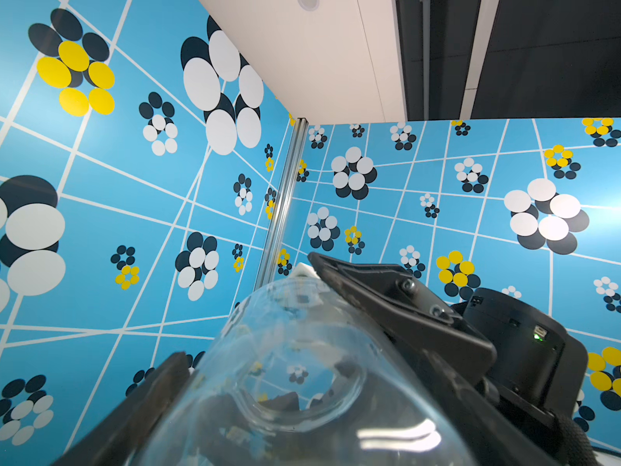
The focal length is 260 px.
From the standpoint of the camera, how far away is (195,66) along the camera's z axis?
1.537 feet

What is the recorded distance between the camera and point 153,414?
7.5cm

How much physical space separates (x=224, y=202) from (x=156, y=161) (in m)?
0.185

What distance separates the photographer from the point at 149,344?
1.597 ft

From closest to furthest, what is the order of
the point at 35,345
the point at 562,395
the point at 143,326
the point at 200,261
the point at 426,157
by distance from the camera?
the point at 562,395 < the point at 35,345 < the point at 143,326 < the point at 200,261 < the point at 426,157

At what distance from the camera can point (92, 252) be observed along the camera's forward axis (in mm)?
373

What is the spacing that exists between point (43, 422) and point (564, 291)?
2.936 feet

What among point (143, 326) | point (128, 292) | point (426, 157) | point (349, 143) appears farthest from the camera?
point (349, 143)

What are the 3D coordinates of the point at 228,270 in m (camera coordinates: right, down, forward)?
(-0.208, 0.087, 0.654)

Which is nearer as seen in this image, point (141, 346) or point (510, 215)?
point (141, 346)

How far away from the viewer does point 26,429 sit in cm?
34.4

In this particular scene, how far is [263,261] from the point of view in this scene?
2.543 feet

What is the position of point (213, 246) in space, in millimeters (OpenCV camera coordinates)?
(-226, 28, 595)

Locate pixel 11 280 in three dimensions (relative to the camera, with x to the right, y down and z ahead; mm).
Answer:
(-361, 54, 301)

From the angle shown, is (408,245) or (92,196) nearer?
(92,196)

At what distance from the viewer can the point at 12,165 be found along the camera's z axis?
11.06 inches

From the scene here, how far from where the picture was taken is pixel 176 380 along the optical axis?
8.5 cm

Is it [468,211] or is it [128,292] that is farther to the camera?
[468,211]

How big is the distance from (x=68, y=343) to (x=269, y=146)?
1.861 ft

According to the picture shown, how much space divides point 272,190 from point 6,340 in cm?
58.3

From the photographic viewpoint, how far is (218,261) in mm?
617

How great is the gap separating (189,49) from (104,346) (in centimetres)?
49.8

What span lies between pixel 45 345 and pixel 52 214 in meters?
0.169
